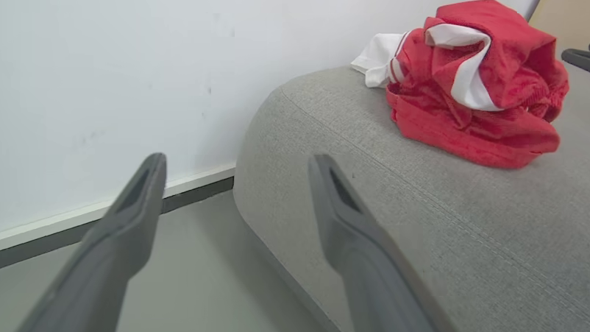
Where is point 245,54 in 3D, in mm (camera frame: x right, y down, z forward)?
(-84, -192, 597)

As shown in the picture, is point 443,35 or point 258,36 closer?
point 443,35

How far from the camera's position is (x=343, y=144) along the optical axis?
0.44 metres

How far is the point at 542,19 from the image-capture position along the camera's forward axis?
1215 millimetres

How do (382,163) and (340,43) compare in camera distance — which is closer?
(382,163)

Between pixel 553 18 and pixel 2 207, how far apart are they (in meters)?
1.53

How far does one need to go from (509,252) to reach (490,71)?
0.17m

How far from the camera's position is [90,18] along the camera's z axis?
39.7 cm

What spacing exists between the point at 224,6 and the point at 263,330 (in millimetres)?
500

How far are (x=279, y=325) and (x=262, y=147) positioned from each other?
28.3 cm

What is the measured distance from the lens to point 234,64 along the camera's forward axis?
594 mm

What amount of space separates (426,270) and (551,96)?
24.4cm

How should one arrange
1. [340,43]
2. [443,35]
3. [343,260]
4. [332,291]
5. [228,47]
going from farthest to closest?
[340,43]
[228,47]
[332,291]
[443,35]
[343,260]

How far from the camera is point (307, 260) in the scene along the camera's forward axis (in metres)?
0.48

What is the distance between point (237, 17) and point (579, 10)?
114.0 cm

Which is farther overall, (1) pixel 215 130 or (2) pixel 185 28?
(1) pixel 215 130

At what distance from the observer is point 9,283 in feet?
1.54

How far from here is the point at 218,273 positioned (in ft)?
1.99

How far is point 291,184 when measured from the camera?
47.4 centimetres

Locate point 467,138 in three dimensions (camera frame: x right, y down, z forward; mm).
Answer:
(181, -30, 407)

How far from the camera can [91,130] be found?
0.48 metres

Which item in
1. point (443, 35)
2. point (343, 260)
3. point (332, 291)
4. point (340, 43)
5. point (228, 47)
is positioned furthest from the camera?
point (340, 43)

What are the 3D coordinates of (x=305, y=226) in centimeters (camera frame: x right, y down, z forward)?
(1.3, 7.7, 46.9)
